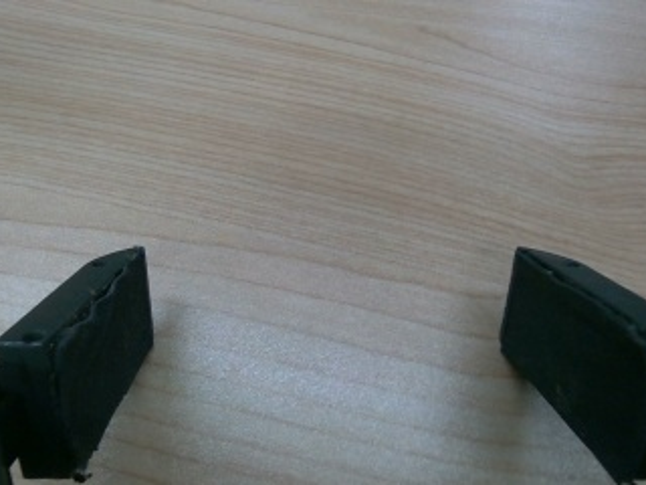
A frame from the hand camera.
What is the depth value of pixel (178, 265), in mm? Just the number. Answer: 107
Along the viewing direction, how far away is pixel (146, 122), in mm? Just the number. Answer: 129
How far away does pixel (614, 106) sit from the point where this was shot, in mm? Just the number. Answer: 143
What's the distance to pixel (142, 287) from the camera position, in mm? Just the number. Answer: 80
